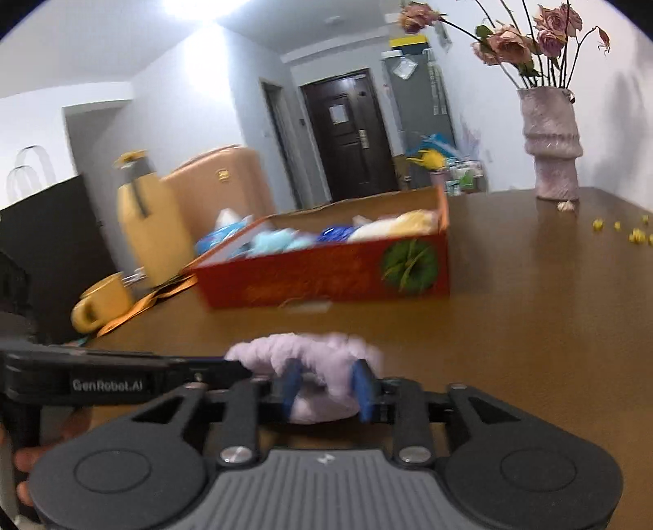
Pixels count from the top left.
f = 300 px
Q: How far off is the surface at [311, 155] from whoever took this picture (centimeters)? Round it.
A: Relative to the camera, the surface at [311, 155] sits at a depth of 440cm.
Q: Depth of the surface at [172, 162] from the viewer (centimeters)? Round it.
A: From the lens, the surface at [172, 162] is about 279cm away.
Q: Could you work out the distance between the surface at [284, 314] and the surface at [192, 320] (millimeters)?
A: Going straight from the surface at [284, 314] to the surface at [192, 320] covers 152mm.
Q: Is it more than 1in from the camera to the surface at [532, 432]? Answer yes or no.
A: Yes
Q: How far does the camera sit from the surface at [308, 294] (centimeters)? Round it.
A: Seen from the camera, the surface at [308, 294] lies at a depth of 33cm.
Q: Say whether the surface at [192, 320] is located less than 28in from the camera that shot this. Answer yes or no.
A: Yes
